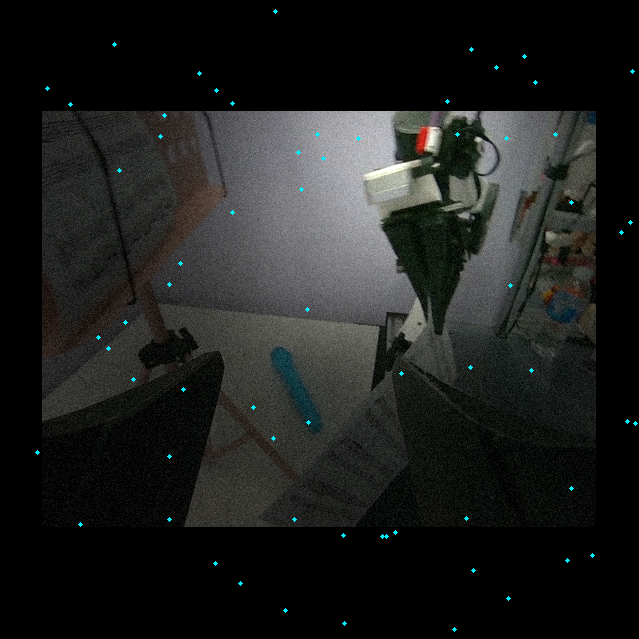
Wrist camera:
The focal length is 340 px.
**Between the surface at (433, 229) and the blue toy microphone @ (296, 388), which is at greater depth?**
blue toy microphone @ (296, 388)

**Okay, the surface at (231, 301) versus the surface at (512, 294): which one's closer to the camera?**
surface at (512, 294)

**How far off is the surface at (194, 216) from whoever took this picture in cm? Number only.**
38.3

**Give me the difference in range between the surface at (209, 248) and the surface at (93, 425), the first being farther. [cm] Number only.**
88.5

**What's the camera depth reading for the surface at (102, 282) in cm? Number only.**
20.4

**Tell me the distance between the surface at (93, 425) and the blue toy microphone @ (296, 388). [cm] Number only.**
64.3

